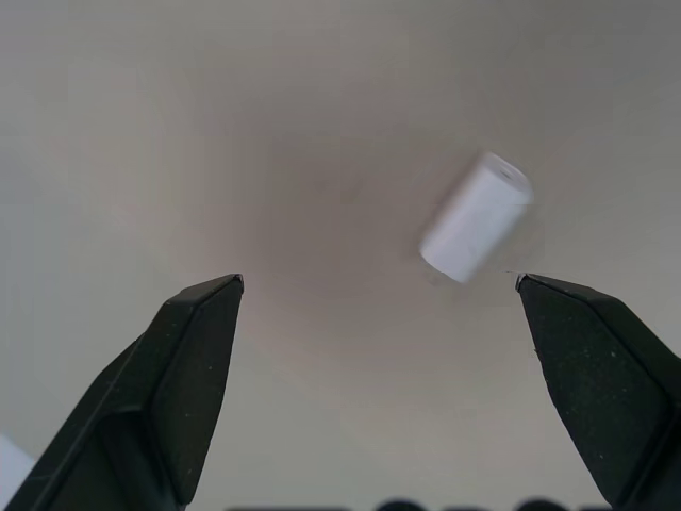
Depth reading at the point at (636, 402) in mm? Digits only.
64
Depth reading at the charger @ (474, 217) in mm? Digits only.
154
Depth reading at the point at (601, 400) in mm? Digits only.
72
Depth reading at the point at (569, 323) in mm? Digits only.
81
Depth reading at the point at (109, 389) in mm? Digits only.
60
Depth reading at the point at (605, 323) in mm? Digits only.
72
